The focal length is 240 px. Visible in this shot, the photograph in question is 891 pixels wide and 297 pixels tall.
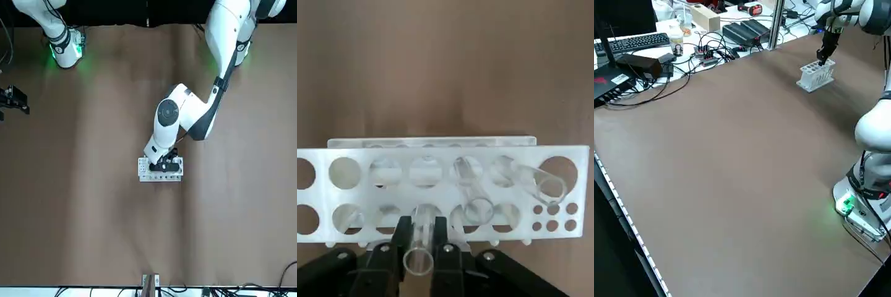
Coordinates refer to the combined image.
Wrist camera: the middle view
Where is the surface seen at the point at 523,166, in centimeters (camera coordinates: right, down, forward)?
(5.4, 1.3, 16.8)

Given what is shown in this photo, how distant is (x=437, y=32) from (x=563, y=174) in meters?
0.205

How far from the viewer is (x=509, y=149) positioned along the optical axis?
16.6 cm

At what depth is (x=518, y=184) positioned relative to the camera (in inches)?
6.67

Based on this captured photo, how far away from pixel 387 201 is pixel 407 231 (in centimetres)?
4.1

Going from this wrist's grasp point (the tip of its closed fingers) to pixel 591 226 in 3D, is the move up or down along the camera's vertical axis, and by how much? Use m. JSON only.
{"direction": "down", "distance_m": 0.038}

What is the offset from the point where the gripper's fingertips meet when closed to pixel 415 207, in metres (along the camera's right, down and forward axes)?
(-0.007, -0.011, 0.014)

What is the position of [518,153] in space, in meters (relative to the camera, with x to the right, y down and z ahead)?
(0.050, 0.003, 0.167)

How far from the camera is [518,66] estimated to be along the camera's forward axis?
25.5 cm

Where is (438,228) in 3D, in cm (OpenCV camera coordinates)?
(-0.4, 4.4, 13.1)

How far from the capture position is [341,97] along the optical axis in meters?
0.250

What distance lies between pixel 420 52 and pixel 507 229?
0.188 meters

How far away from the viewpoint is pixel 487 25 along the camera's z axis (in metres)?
0.248

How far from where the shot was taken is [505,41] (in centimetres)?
25.1

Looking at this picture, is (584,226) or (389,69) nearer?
(389,69)

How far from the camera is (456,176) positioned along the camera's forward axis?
0.553 feet

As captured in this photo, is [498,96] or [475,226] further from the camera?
[498,96]

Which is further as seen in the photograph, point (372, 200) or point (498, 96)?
point (498, 96)

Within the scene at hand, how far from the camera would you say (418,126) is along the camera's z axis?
0.845ft

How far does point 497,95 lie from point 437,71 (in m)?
0.067

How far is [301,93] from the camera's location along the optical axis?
9.76 inches

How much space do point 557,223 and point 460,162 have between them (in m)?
0.085

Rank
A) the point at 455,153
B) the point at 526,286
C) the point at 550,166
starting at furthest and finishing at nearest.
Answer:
the point at 550,166, the point at 455,153, the point at 526,286

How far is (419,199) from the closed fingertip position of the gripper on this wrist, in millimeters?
22

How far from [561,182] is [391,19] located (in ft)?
0.720

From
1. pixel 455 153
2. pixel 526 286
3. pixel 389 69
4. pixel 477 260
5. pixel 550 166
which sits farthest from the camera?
pixel 550 166

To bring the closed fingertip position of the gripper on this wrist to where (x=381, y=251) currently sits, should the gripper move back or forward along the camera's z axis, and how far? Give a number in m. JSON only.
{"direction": "back", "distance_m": 0.051}
